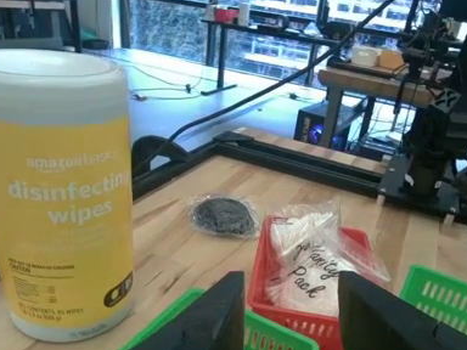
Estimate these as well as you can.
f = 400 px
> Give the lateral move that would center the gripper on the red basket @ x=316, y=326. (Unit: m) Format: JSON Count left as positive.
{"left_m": -0.035}
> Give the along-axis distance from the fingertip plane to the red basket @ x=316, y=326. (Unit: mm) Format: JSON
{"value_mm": 180}
